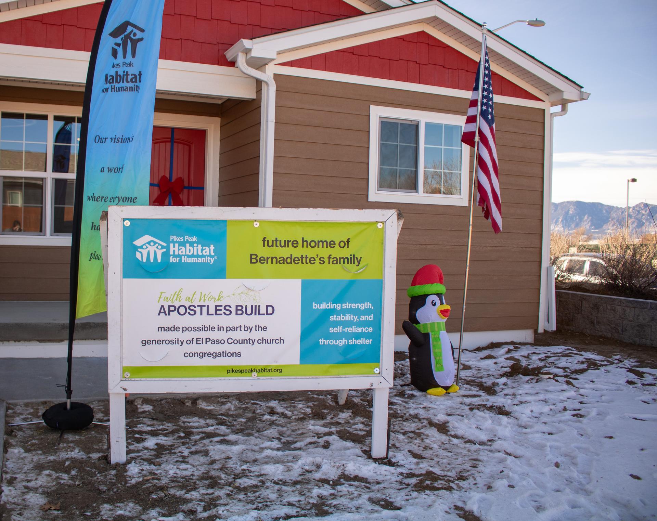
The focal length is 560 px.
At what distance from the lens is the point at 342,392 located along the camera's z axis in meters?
4.72

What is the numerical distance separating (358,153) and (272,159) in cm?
111

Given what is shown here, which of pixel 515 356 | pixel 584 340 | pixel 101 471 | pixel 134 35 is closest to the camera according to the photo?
pixel 101 471

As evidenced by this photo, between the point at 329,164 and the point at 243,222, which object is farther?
the point at 329,164

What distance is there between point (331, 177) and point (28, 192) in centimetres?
386

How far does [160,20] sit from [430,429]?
12.0 feet

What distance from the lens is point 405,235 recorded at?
23.5ft

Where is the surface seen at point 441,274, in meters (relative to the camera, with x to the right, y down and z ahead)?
(1.10, 0.14, 5.43)

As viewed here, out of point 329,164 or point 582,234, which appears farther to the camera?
point 582,234

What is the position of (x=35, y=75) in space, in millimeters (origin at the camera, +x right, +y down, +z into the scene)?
(-3152, -1988, 5984)

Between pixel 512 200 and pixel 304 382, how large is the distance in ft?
17.3

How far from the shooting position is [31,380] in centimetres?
470

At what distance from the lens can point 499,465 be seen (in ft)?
11.9

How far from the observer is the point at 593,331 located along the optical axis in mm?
8883

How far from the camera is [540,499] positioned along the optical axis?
3.16 metres

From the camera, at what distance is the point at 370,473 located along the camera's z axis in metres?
3.45

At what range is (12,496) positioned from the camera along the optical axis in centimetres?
296

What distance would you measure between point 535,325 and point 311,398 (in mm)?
4433

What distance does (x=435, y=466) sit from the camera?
361 cm

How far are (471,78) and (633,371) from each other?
4169mm

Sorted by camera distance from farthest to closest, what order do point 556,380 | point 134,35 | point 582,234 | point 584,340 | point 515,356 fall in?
1. point 582,234
2. point 584,340
3. point 515,356
4. point 556,380
5. point 134,35

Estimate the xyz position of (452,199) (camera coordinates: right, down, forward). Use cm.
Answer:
(164, -80, 736)

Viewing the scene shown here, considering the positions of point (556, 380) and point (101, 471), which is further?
point (556, 380)
